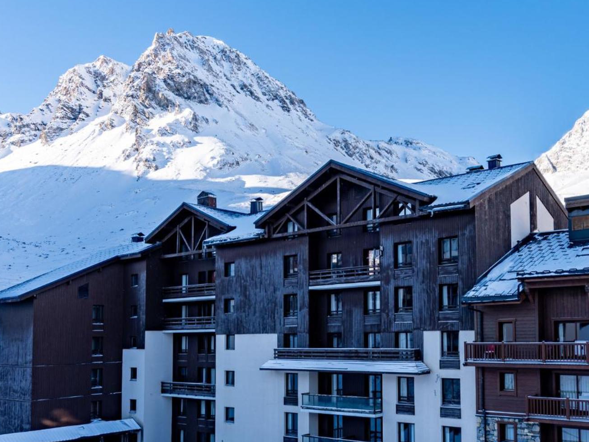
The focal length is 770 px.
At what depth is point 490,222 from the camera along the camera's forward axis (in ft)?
123

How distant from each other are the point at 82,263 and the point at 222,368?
14311 mm

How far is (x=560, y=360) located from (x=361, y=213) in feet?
48.5

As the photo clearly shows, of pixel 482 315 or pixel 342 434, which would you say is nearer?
pixel 482 315

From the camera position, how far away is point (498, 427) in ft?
111

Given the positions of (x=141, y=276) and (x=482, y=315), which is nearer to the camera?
(x=482, y=315)

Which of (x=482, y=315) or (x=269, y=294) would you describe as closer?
(x=482, y=315)

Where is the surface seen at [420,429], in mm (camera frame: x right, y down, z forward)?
(6154, 10123, 37566)

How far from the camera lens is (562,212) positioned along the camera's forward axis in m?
46.2

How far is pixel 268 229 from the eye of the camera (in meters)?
47.0

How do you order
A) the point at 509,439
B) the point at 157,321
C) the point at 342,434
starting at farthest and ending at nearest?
the point at 157,321
the point at 342,434
the point at 509,439

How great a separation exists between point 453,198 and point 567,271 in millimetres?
7048

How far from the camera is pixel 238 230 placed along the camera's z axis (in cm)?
4967

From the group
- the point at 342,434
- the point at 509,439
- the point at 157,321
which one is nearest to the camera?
the point at 509,439

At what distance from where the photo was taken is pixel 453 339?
37.0 m

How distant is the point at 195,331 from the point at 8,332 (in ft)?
41.5

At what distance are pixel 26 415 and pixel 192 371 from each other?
10.7 meters

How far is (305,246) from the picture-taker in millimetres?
44792

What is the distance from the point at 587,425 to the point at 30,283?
127 feet

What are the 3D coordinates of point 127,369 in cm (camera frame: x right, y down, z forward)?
(-1168, 1040, 5544)

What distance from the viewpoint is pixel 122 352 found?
55969 millimetres

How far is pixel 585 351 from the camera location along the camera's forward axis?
102ft

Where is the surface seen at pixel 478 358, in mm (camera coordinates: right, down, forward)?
(8287, 6222, 34485)
